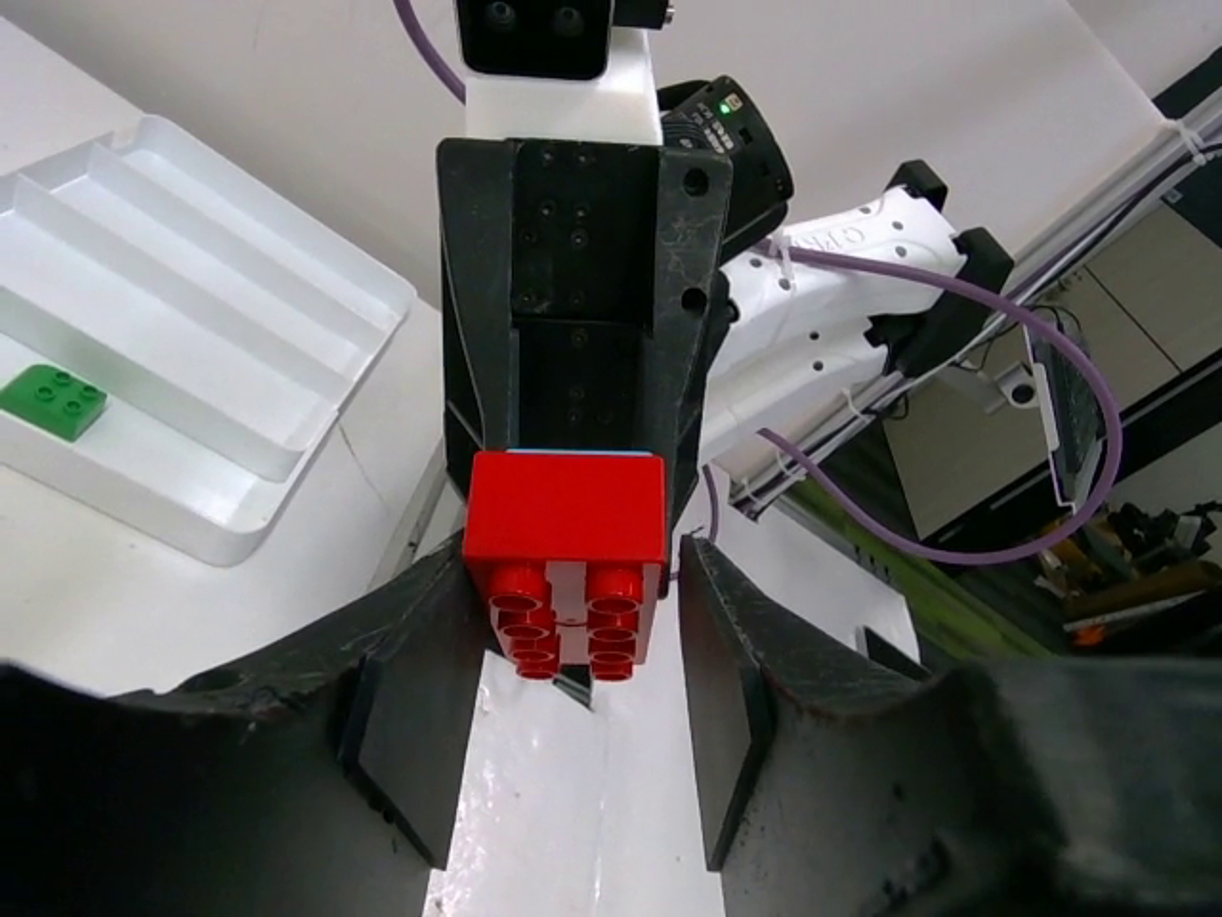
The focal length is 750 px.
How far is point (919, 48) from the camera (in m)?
0.620
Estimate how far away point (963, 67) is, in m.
0.625
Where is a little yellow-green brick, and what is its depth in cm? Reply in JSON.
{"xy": [44, 396], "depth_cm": 43.7}
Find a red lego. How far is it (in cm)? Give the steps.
Pixel: (566, 526)
Endpoints: (468, 567), (665, 567)
Size in pixels = 665 - 468 = 197 px
Actual size ~ 3.1 cm
Depth = focal length * actual size / size in pixels = 750 * 3.1 / 197 = 11.8 cm
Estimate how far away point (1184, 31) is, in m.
0.603
